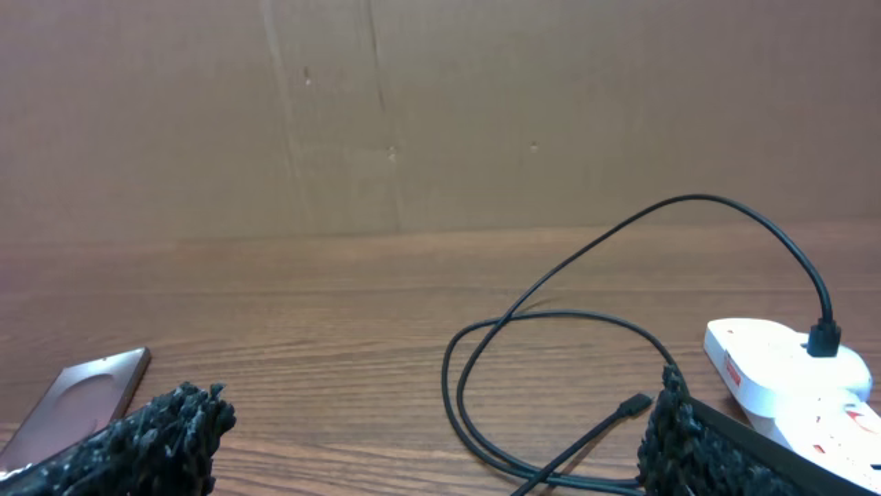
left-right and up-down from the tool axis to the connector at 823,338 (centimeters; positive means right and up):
23, -9
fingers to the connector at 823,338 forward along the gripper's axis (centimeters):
15
